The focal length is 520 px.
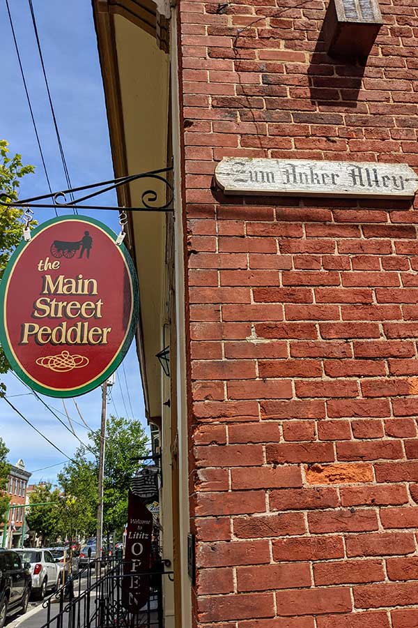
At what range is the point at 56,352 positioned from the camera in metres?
2.92

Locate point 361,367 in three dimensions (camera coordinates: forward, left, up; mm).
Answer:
(2336, -683, -239)

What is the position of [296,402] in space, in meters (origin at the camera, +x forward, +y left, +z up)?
(2.25, -0.38, -0.38)

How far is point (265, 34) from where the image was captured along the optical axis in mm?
2953

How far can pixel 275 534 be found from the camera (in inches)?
80.4

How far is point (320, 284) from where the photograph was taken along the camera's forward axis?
2.47m

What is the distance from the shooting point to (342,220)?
261 cm

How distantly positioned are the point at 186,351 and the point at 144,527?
6.89 meters

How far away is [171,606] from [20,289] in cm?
512

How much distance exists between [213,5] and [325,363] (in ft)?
7.06

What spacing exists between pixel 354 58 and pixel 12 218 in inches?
299

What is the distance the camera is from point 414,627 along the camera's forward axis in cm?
197

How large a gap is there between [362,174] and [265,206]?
55cm

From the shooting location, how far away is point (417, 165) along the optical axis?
2.78 metres

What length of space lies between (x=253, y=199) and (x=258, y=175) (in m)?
0.12

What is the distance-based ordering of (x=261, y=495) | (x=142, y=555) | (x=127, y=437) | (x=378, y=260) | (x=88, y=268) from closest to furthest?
(x=261, y=495) < (x=378, y=260) < (x=88, y=268) < (x=142, y=555) < (x=127, y=437)

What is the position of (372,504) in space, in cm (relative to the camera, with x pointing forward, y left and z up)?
(212, -67, -77)

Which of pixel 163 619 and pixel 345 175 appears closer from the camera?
pixel 345 175

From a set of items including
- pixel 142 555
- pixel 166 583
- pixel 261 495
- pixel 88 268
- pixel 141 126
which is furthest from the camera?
pixel 142 555

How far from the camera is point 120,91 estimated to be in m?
4.69

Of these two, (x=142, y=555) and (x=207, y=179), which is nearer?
(x=207, y=179)

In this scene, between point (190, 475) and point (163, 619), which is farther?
point (163, 619)

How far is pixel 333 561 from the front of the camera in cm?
202
